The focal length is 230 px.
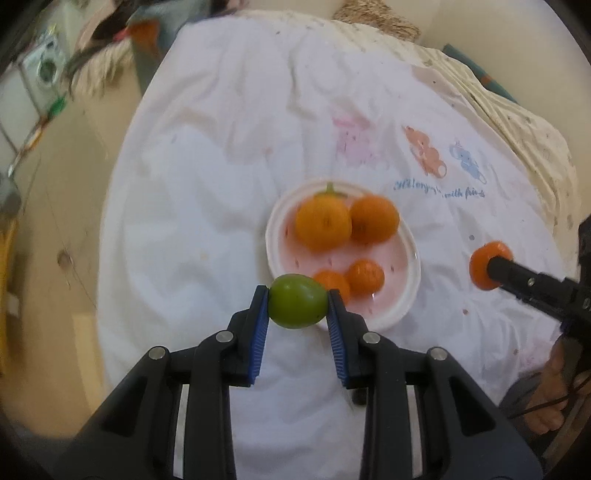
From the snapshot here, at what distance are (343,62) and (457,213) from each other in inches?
20.21

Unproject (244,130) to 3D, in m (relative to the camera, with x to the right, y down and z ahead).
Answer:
(-0.078, -0.159, 0.308)

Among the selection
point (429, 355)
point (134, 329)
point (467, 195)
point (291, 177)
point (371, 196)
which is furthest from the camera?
point (467, 195)

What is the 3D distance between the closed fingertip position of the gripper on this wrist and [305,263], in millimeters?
126

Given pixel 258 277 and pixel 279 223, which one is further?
pixel 279 223

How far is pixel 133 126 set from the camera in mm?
249

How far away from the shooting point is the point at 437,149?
40.7 cm

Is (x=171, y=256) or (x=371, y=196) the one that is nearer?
(x=171, y=256)

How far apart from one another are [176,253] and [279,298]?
0.149 metres

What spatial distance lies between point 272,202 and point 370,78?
1.652ft

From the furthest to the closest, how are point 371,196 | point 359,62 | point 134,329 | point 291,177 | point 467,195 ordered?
point 359,62, point 467,195, point 291,177, point 371,196, point 134,329

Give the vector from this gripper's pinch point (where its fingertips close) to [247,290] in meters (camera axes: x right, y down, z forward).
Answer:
(-0.049, 0.018, 0.089)

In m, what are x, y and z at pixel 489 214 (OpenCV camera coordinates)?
(0.401, -0.048, 0.347)

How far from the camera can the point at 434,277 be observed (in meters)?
0.274

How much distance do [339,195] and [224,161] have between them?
0.161 m

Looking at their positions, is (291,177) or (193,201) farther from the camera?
(291,177)

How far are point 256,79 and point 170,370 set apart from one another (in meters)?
0.471

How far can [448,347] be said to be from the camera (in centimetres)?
22.3

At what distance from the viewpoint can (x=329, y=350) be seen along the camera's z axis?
0.214 metres

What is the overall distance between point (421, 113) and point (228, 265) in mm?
576

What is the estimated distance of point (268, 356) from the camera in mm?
197

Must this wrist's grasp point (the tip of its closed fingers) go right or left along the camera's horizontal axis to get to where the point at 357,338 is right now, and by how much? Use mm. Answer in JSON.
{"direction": "right", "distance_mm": 24}

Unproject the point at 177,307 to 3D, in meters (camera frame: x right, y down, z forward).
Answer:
(-0.112, 0.066, 0.186)

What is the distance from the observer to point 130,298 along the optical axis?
18.3 centimetres

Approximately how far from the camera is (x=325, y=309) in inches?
4.43

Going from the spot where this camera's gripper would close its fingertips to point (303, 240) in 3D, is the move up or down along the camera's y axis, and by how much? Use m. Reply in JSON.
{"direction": "up", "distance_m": 0.032}

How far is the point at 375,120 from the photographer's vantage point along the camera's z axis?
1.297 ft
